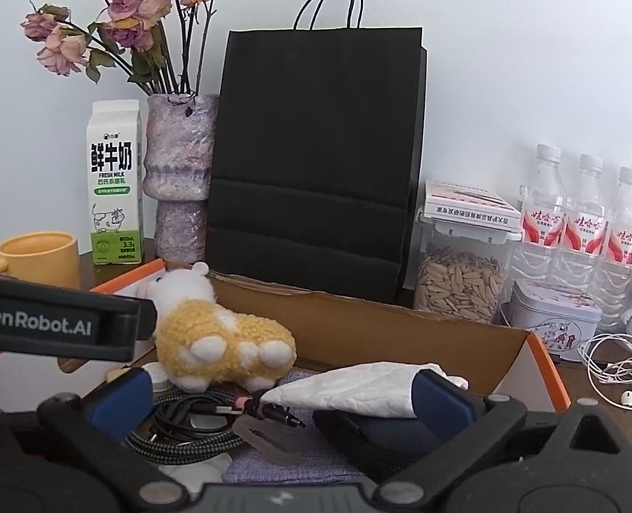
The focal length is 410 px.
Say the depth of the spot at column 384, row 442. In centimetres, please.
~15.9 centimeters.
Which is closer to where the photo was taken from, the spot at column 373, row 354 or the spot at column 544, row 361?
The spot at column 544, row 361.
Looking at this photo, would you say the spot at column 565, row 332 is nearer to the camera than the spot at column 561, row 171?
Yes.
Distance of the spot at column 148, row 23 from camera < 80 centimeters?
Yes.
